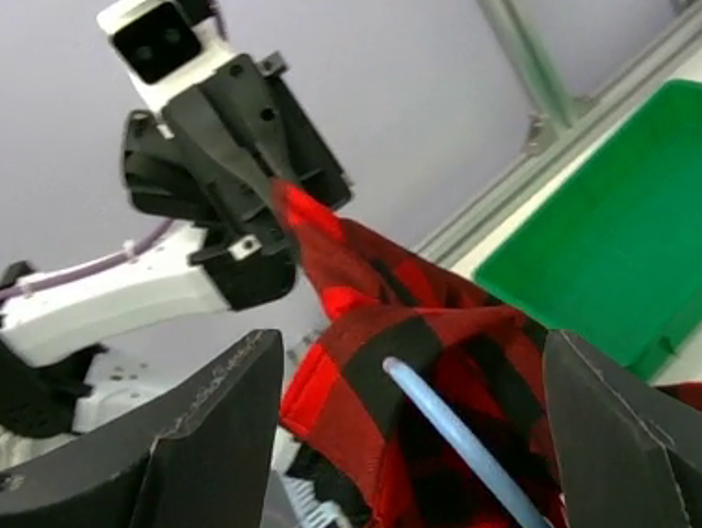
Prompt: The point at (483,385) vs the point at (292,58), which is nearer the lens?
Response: The nearer one is the point at (483,385).

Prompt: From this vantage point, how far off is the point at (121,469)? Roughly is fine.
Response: 8 cm or so.

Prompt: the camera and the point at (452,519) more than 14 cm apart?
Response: yes

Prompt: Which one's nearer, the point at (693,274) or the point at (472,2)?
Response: Going with the point at (693,274).

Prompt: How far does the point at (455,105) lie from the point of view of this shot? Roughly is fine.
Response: The camera is 94 cm from the point at (455,105).

